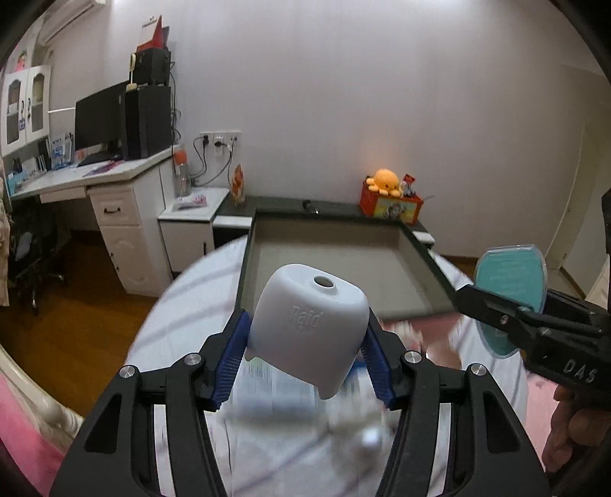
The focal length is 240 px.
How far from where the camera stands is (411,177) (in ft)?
4.27

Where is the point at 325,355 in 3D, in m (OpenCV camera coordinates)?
(0.010, 0.041, 0.087)

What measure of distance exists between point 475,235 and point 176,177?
2.25 meters

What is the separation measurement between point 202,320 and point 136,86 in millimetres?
1162

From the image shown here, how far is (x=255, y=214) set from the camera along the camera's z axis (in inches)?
15.40

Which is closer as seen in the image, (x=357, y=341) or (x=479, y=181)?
(x=357, y=341)

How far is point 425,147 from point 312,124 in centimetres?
71.9

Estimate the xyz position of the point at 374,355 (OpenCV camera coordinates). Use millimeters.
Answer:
(30, 42, 85)

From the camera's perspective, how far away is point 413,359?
7.4 cm

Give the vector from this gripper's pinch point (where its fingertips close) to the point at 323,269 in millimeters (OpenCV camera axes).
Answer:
(36, -8, 237)

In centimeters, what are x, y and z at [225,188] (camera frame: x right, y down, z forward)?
(-45.0, -38.6, 133.9)

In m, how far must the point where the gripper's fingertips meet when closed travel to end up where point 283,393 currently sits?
0.10

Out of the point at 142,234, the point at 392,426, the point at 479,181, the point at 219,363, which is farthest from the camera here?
the point at 479,181

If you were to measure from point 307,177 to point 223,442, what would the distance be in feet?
4.40

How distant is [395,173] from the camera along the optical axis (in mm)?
1326

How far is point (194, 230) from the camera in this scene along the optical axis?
3.530 feet

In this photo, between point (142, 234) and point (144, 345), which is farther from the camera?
point (142, 234)

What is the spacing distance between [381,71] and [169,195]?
1.38 metres

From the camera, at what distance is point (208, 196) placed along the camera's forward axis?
1.23 meters

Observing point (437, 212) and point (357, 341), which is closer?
point (357, 341)

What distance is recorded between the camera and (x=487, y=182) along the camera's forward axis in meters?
1.32

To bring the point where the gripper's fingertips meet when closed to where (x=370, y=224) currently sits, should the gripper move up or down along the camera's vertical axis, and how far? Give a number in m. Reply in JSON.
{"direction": "up", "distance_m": 0.087}

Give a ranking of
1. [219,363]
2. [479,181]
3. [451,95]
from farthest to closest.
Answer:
[479,181], [451,95], [219,363]

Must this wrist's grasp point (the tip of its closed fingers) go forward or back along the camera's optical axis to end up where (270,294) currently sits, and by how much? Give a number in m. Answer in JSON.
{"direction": "back", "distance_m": 0.037}

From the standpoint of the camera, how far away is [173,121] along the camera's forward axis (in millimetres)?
1088

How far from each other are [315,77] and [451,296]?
1243 millimetres

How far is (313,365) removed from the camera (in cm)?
8.9
